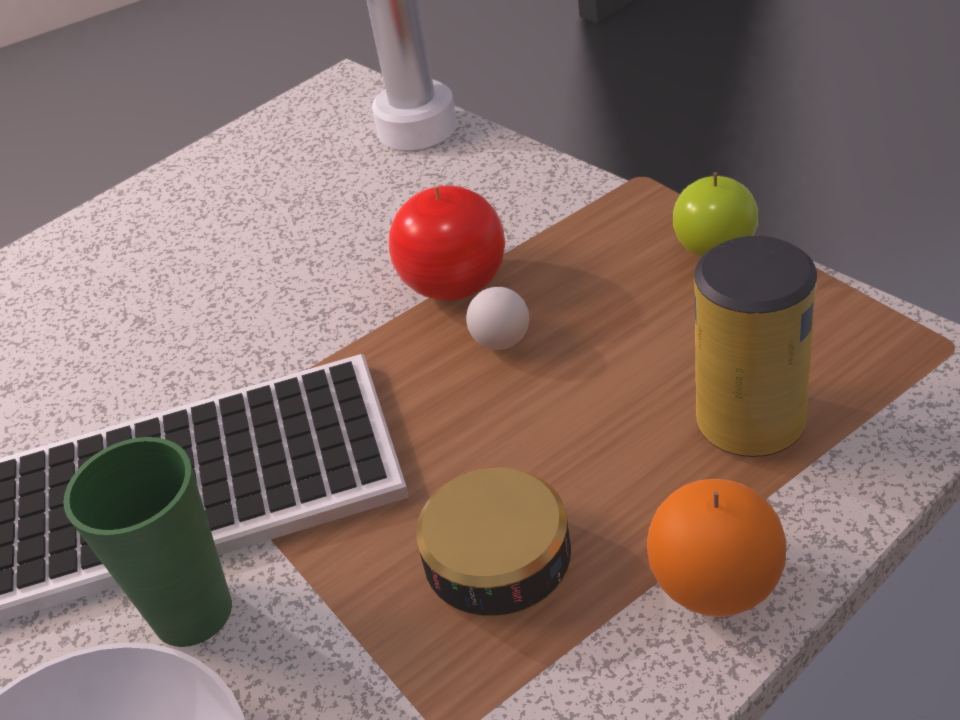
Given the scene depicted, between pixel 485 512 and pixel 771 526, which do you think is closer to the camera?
pixel 771 526

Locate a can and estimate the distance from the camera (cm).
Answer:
(494, 541), 64.0 cm

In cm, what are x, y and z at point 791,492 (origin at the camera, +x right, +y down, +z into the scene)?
(18.1, 7.7, 68.2)

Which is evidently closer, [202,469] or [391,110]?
[202,469]

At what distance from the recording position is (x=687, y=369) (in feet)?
2.52

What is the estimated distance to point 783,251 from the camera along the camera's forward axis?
0.65m

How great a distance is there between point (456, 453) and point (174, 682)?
22.4 centimetres

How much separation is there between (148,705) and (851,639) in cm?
93.9

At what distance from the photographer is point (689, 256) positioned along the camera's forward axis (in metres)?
0.85

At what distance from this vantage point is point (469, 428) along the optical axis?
2.478 feet

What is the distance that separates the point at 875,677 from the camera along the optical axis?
129.0cm

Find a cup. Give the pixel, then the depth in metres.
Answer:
(159, 547), 0.594 metres

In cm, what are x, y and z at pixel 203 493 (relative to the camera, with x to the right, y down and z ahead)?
(-17.0, 8.2, 72.1)

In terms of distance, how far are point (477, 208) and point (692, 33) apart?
68.54 inches

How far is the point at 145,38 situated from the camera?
273.0cm

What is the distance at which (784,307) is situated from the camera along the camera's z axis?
62.4cm

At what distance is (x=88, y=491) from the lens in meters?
0.62

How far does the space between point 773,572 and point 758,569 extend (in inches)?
0.47

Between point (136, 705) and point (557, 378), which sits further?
point (557, 378)
